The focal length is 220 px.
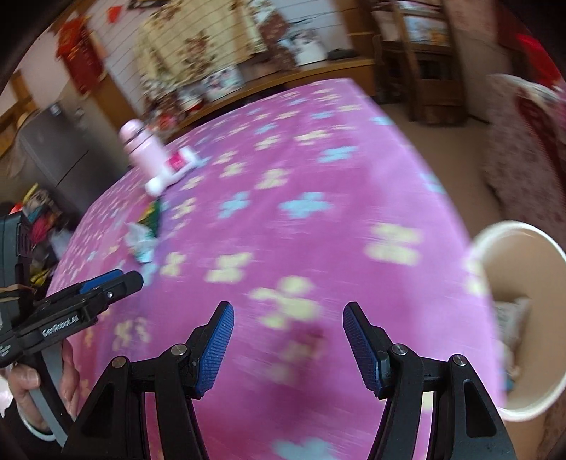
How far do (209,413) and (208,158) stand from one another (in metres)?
0.417

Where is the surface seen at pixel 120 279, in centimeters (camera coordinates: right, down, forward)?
(-14.0, 2.4, 14.5)

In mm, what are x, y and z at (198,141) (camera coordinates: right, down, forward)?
(-237, -299, 507)

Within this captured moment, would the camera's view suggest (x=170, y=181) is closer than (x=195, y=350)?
No

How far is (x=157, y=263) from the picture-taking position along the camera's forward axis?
0.818 ft

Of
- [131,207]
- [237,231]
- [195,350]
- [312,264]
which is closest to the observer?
[195,350]

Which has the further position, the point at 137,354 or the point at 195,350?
the point at 137,354

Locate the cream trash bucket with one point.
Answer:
(551,382)

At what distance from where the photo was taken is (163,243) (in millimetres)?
269

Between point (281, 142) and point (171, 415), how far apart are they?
0.348 m

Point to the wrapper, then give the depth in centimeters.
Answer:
(140, 242), 24.7 centimeters

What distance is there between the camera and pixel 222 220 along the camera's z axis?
245 mm

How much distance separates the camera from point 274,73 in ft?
3.738

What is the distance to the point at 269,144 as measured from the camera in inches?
12.74

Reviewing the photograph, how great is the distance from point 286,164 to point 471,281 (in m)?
0.245

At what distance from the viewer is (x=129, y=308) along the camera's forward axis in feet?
0.732

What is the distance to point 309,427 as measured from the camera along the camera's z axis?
0.335ft

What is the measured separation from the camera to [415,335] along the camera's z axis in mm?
112

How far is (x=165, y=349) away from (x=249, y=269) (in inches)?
4.53
